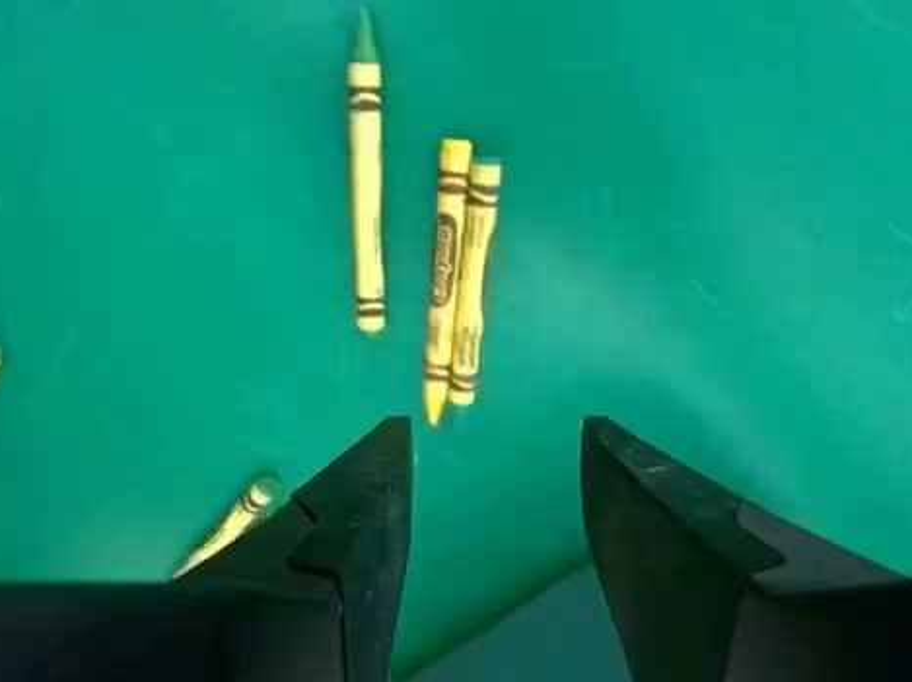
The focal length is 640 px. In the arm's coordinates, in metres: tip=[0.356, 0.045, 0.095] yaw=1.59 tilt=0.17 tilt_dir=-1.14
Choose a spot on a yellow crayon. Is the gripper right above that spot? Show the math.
Yellow crayon: pixel (456, 148)
Going straight down, the gripper lands at: (531, 279)
Offset right in the image ≈ -0.023 m
Offset up in the image ≈ 0.038 m
Image right, in the arm's axes = (cos(yaw), sin(yaw)) = (cos(1.59), sin(1.59)) = (-0.019, 1.000)
Image up, in the arm's axes = (-sin(yaw), cos(yaw)) = (-1.000, -0.019)
Move = offset right × image right + offset up × image up = -0.023 × (-0.019, 1.000) + 0.038 × (-1.000, -0.019) = (-0.038, -0.024) m
Goal = tip + move = (0.356, 0.045) + (-0.038, -0.024) = (0.318, 0.021) m
Distance to move = √((-0.038)² + (-0.024)²) = 0.045 m
Lined up (within 0.02 m)? 0.045 ≥ 0.02, so no
